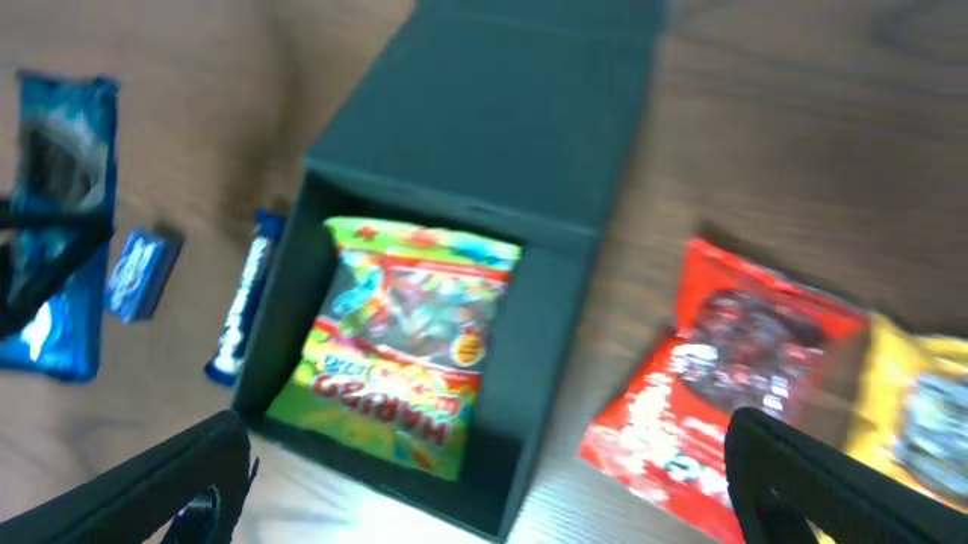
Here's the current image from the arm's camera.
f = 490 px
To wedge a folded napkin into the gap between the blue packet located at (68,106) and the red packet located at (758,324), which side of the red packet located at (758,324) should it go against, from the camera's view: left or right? left
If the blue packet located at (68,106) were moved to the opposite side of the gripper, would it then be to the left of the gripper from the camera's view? no
